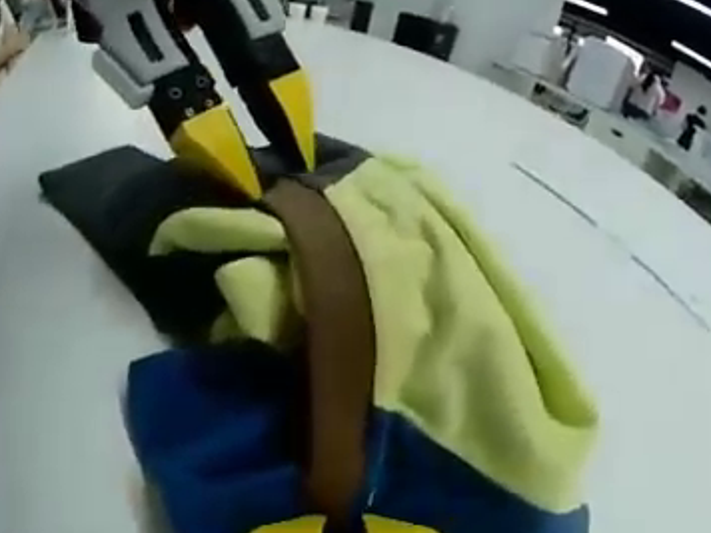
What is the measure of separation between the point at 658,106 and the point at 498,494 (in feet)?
16.22

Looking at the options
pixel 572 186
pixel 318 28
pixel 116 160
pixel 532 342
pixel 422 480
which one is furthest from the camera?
pixel 318 28

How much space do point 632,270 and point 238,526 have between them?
0.39 metres

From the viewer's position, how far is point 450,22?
99.33 inches

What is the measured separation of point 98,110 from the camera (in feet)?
1.24

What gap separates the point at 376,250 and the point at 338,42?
1.10 metres

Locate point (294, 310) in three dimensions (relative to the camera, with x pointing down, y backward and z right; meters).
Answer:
(0.014, -0.136, -0.020)

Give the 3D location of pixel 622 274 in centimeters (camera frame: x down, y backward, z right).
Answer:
(-0.2, -32.2, 23.5)

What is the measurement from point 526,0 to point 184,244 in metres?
3.38

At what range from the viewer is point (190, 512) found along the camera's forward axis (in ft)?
0.30

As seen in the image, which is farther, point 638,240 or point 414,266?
point 638,240

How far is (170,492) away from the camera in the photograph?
0.09 metres

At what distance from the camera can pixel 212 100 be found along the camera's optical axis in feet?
0.53

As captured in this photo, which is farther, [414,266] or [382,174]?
[382,174]

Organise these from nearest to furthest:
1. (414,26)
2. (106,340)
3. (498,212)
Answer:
(106,340) < (498,212) < (414,26)

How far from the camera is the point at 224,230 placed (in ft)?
0.49

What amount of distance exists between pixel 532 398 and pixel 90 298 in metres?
0.19

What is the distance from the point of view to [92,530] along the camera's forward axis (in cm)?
9.5

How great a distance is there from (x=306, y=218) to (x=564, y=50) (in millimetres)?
2742

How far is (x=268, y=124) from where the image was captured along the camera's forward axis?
0.19 metres

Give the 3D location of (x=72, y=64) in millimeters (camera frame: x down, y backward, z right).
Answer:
(-391, -578, -497)

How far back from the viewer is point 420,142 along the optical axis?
1.446ft
